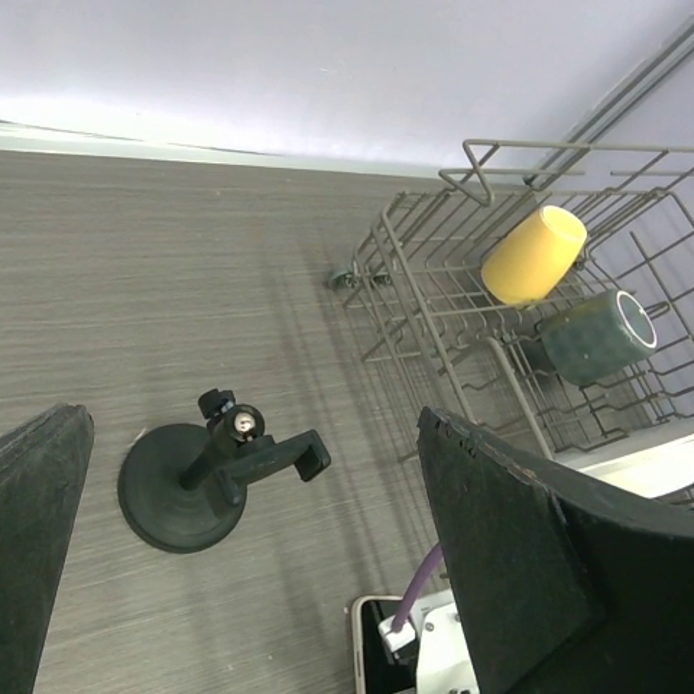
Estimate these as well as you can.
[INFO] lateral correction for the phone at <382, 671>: right 0.102 m
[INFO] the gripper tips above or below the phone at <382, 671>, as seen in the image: above
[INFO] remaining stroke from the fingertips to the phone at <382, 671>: 0.013 m
